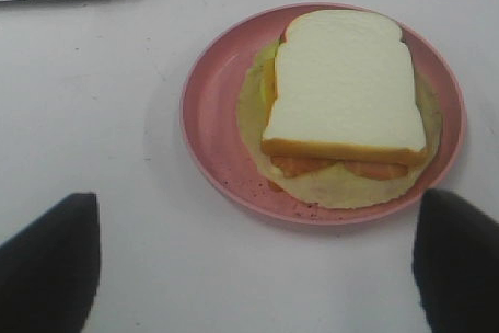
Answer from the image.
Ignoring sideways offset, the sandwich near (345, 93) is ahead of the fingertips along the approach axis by 26.4 cm.
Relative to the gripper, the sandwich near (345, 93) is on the right.
